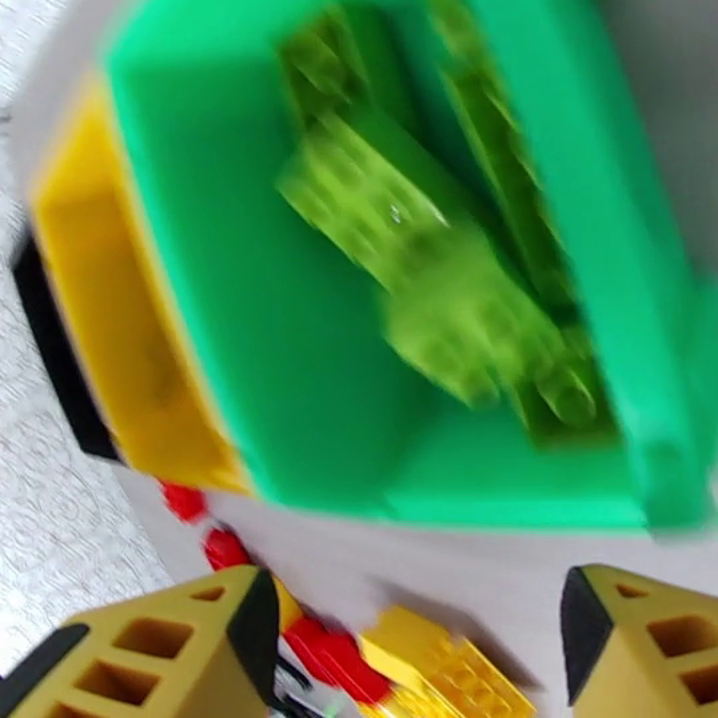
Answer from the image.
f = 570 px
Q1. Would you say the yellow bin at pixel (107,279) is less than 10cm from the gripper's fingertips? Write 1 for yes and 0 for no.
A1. 0

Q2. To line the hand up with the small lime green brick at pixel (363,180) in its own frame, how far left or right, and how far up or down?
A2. left by 1.9cm and up by 5.1cm

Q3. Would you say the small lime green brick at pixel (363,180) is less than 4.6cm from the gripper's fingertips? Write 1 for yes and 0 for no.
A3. 0

